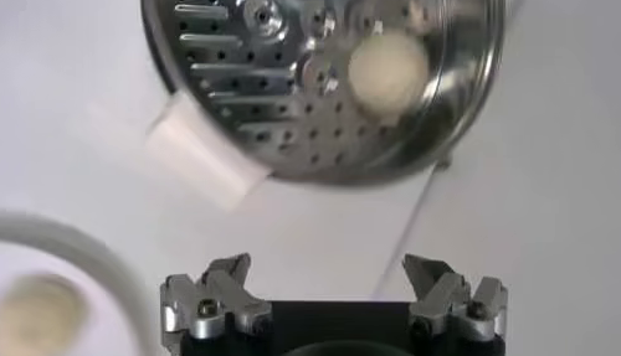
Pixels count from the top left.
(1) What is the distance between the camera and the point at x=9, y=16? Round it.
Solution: Looking through the camera, the point at x=9, y=16 is about 40 centimetres away.
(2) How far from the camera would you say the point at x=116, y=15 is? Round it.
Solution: Measured from the camera, the point at x=116, y=15 is 44 centimetres away.
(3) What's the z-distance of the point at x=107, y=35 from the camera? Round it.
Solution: The point at x=107, y=35 sits 43 centimetres from the camera.
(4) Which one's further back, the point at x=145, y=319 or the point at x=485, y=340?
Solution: For the point at x=145, y=319 versus the point at x=485, y=340, the deeper object is the point at x=145, y=319.
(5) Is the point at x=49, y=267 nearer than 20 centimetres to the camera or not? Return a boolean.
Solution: false
